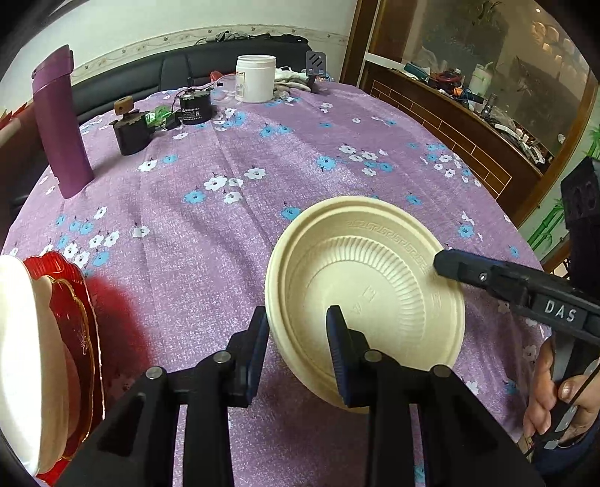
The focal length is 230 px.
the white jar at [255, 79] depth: 36.5cm
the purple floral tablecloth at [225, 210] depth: 22.1cm
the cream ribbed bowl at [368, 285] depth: 16.1cm
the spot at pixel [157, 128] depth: 30.8cm
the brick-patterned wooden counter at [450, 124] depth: 73.7cm
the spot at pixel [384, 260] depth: 16.8cm
